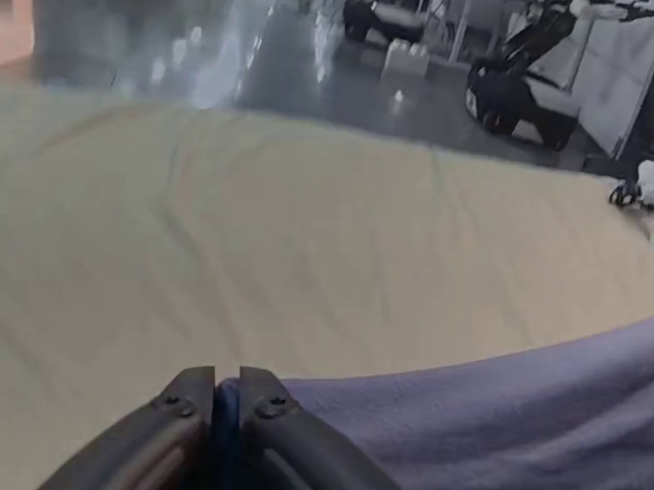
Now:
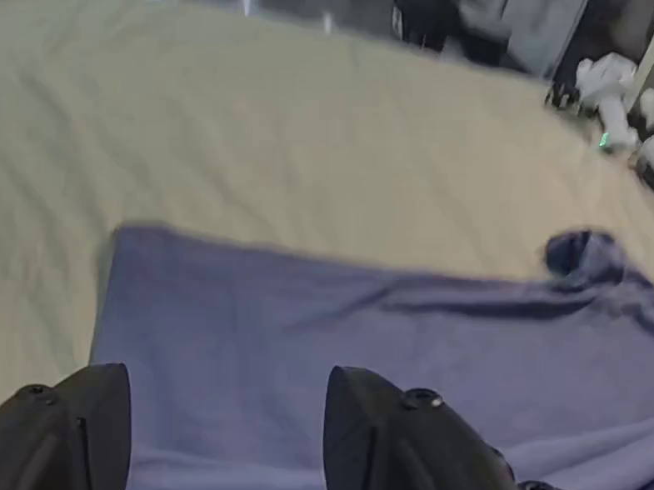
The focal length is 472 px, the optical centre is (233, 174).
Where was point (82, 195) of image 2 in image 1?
[225, 328]
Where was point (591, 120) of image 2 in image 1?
[650, 215]
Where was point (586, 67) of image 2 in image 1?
[647, 166]
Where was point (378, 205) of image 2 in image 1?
[457, 329]
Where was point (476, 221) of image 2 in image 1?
[538, 338]
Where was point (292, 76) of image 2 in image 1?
[385, 202]
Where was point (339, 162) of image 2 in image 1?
[426, 290]
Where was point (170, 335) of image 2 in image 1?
hidden
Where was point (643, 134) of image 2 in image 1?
out of view
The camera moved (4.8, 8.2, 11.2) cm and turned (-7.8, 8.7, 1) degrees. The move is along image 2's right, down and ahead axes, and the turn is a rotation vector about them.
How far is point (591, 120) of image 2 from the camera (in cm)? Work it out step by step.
In image 1: (650, 215)
Lens distortion: too large to triangulate
Estimated depth ≈ 88.1 cm
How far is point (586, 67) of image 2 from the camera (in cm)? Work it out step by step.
In image 1: (647, 166)
Lens distortion: too large to triangulate
Estimated depth ≈ 84.5 cm
